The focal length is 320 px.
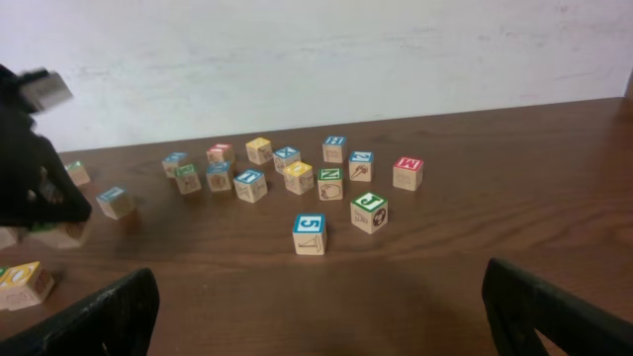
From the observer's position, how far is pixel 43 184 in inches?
9.58

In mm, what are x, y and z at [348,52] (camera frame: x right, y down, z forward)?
(61, -212, 551)

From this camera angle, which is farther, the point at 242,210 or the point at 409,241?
the point at 242,210

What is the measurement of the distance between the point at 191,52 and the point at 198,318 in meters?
0.444

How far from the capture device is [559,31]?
534 mm

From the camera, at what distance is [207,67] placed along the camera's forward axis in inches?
22.09

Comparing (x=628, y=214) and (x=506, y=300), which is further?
(x=628, y=214)

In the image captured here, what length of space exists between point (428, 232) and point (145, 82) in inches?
21.07

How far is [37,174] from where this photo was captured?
0.233 m

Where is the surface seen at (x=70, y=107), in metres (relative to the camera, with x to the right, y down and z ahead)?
(-0.456, -0.130, 0.597)

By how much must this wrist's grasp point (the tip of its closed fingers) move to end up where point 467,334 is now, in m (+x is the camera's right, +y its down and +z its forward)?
(0.118, 0.086, 0.148)

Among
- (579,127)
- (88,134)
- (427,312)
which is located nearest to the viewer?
(427,312)

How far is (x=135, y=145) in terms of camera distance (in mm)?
632

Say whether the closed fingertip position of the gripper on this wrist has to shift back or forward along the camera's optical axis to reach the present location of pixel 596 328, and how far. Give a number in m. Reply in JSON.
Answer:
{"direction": "back", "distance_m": 0.035}

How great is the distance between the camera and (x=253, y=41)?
53.9cm

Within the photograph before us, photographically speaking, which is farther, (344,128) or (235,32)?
(344,128)

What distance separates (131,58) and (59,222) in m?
0.399

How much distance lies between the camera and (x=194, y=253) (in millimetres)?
353

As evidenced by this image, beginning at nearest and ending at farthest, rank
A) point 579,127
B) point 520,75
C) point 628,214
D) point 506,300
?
point 506,300
point 628,214
point 579,127
point 520,75

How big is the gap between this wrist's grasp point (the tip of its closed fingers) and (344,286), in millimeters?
213

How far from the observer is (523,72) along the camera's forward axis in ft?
1.863

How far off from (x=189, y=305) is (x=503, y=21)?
2.017ft

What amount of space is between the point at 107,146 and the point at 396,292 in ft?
2.046

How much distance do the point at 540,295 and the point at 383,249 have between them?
0.855 feet

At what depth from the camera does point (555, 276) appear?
279mm

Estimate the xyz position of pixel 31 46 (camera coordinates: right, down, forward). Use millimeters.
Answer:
(-482, -221, 543)

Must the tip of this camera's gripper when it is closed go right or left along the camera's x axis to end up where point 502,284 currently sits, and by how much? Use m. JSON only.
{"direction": "right", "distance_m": 0.052}
